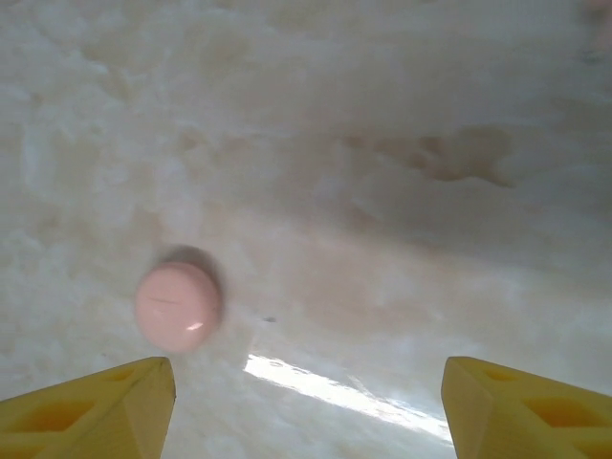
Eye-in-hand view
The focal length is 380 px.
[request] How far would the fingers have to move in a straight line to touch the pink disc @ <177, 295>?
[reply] 123 millimeters.
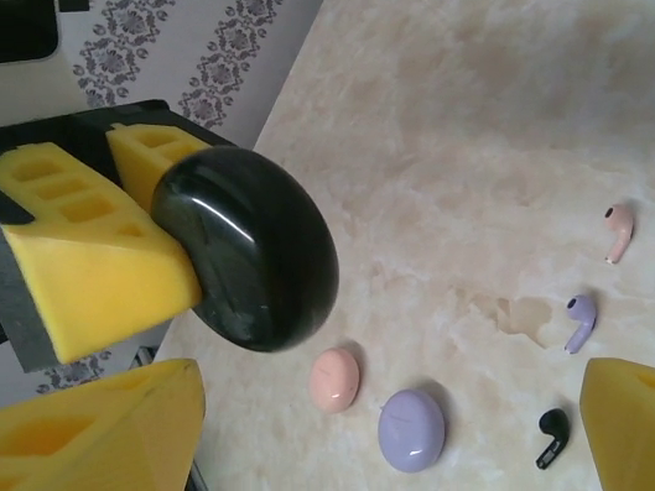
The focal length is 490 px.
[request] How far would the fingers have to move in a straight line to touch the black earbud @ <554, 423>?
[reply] 198 millimeters.
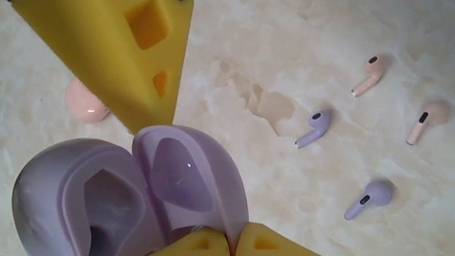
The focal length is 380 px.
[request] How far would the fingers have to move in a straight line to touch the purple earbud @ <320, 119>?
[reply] 181 millimeters.
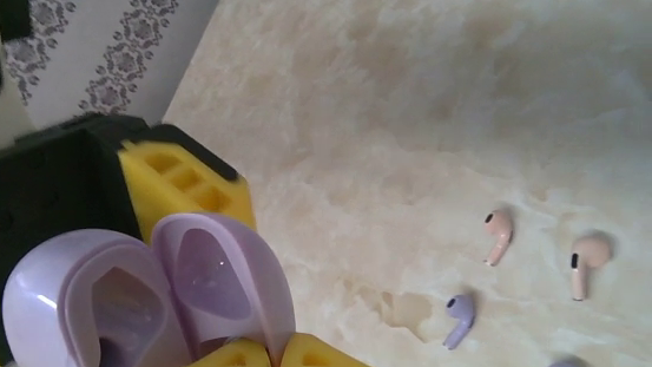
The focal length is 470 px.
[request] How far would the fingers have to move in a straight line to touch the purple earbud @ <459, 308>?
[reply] 207 millimeters.
